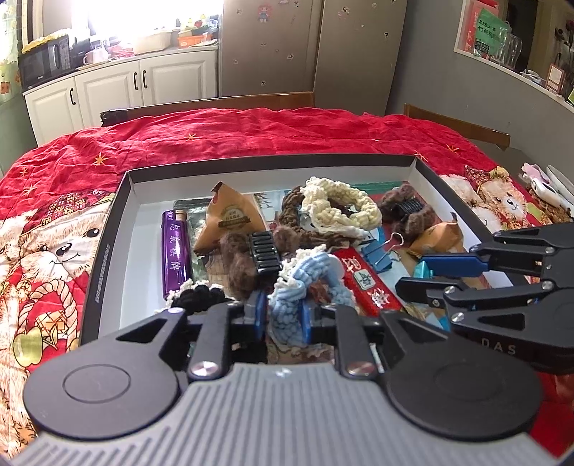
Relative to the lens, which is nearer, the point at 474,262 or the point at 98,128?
the point at 474,262

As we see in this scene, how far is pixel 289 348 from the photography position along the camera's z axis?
136mm

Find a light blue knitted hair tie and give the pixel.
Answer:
(309, 283)

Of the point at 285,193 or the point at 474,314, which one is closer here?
the point at 474,314

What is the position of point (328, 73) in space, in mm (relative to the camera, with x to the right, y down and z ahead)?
(212, -751, 1129)

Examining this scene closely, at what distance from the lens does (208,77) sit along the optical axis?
131.1 cm

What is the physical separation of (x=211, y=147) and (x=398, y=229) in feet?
0.793

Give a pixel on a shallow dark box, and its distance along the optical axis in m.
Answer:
[108, 229], 0.164 m

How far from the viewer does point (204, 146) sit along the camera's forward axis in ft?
1.051

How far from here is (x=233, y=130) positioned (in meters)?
0.364

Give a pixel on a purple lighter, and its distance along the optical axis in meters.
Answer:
[174, 258], 0.174 meters

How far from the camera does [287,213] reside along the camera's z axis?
21.0cm

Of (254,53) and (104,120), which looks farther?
(254,53)

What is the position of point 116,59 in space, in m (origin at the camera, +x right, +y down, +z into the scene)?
(-0.970, -0.974, 1.084)

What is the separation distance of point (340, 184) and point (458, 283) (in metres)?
0.122

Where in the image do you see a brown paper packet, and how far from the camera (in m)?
(230, 222), 0.179 m

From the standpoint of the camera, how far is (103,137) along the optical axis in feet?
1.051

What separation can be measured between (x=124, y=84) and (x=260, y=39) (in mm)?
851

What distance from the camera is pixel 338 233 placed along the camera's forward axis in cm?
19.7

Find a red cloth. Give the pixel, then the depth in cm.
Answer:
(230, 136), 34.0 cm

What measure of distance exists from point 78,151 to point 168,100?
49.89 inches

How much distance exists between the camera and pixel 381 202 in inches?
8.87
